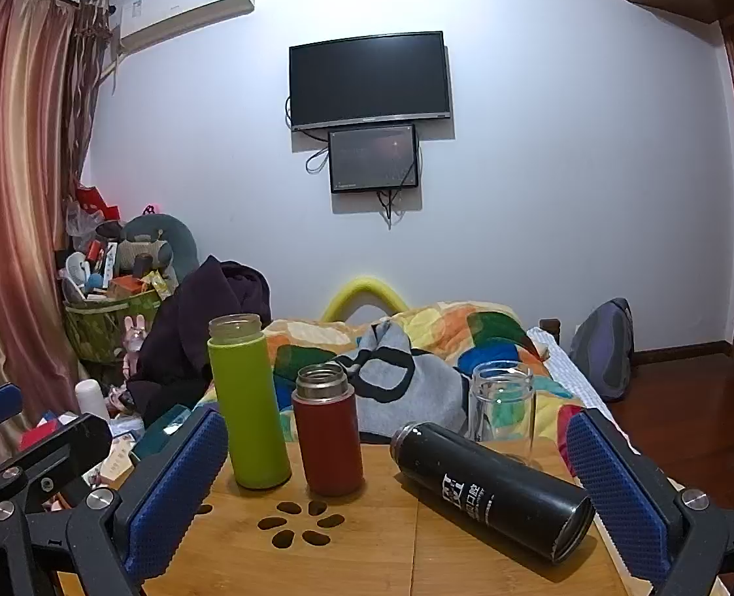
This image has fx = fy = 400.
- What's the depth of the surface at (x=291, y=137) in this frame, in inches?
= 72.0
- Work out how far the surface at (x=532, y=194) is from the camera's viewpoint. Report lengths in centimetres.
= 175.0
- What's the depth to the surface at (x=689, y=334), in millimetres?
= 1781
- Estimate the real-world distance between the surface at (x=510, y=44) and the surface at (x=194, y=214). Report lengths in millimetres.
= 1816
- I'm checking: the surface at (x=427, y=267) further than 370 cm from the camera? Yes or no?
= no
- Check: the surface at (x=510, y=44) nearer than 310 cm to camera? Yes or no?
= yes
